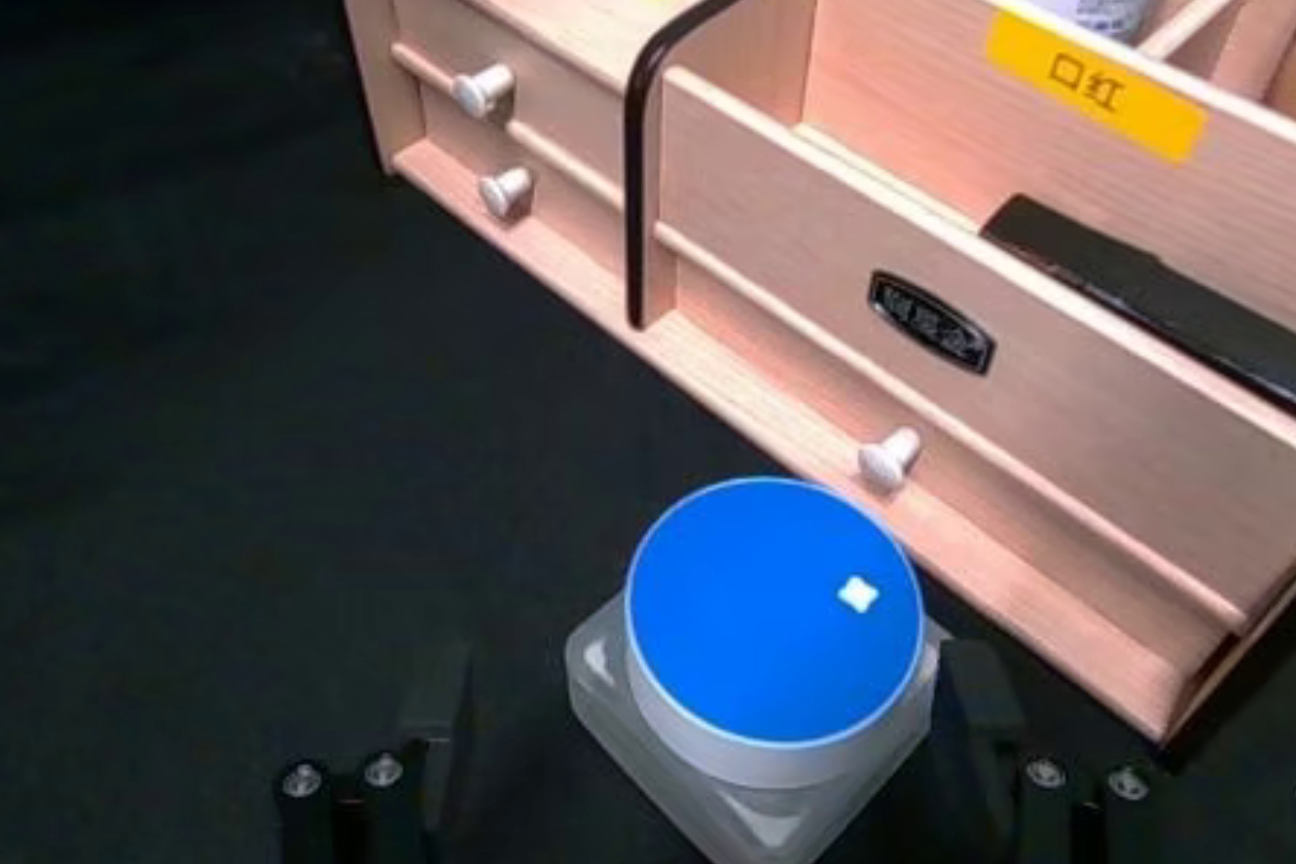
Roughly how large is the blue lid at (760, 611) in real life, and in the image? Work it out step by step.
Physical size: about 5.2 cm
Edges: (629, 611), (920, 611)
Size in pixels = 920 - 629 = 291 px
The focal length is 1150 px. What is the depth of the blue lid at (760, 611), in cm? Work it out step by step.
Depth = focal length * physical size / size in pixels = 1150 * 5.2 / 291 = 20.5 cm
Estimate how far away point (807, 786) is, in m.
0.194
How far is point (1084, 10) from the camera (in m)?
0.257
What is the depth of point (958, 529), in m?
0.272
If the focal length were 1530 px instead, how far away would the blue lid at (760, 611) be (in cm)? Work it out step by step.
Depth = focal length * physical size / size in pixels = 1530 * 5.2 / 291 = 27.3 cm
